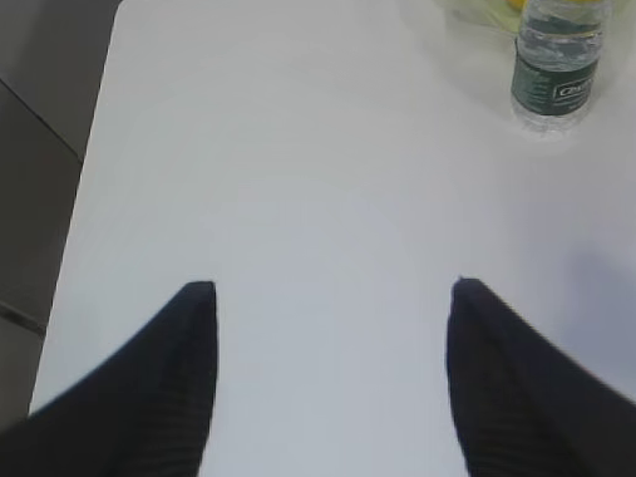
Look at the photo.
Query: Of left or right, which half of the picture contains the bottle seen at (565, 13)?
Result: right
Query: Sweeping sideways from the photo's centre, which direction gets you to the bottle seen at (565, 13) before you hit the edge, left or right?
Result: right
